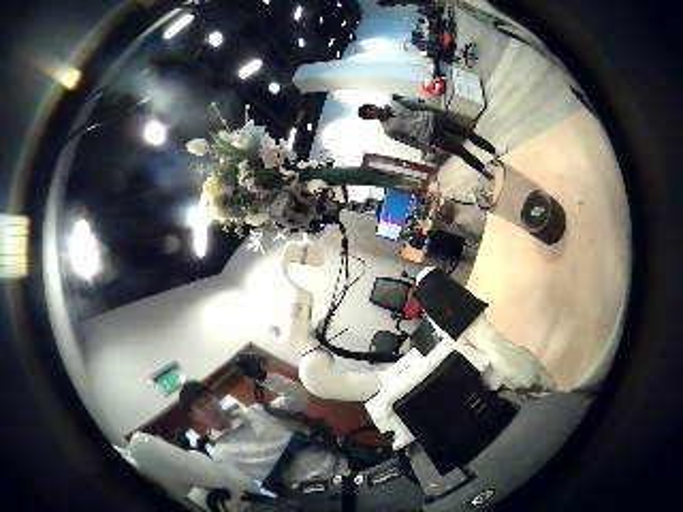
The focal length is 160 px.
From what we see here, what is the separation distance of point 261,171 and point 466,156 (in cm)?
196.2

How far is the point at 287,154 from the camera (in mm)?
310

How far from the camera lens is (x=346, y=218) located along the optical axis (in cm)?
266.2

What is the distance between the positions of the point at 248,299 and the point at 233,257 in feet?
3.37

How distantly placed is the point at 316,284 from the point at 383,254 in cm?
126.5

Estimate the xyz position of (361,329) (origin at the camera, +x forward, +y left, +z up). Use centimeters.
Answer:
(193.7, -32.3, -99.2)

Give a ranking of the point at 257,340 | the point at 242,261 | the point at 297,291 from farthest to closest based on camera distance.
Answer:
the point at 242,261 → the point at 257,340 → the point at 297,291

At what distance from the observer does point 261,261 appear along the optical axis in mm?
2628

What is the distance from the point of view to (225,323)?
155.3 centimetres

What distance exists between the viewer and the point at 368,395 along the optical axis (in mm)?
346

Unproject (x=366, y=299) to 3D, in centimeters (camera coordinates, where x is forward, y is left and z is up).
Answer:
(228.7, -43.0, -69.3)

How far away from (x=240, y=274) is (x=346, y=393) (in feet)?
8.61

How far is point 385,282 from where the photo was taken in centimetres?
229.7

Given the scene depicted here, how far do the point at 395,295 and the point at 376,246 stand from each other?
92.4cm

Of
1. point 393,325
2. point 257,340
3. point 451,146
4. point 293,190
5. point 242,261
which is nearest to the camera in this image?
point 293,190

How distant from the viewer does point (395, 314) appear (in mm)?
2052

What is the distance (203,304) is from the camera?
1.66 m

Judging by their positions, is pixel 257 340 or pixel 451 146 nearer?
pixel 451 146

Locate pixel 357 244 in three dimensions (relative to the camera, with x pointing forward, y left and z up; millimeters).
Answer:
(2818, -367, 145)

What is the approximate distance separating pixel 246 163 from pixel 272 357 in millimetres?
1744

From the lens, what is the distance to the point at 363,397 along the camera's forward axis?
346mm

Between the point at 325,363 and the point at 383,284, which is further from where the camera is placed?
the point at 383,284

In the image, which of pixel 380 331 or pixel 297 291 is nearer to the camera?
pixel 297 291
